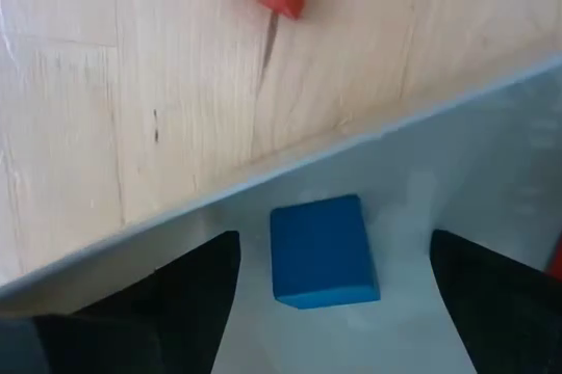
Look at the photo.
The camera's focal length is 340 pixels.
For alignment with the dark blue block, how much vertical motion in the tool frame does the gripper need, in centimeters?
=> 0.4cm down
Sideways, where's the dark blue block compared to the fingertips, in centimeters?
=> 0.3cm left
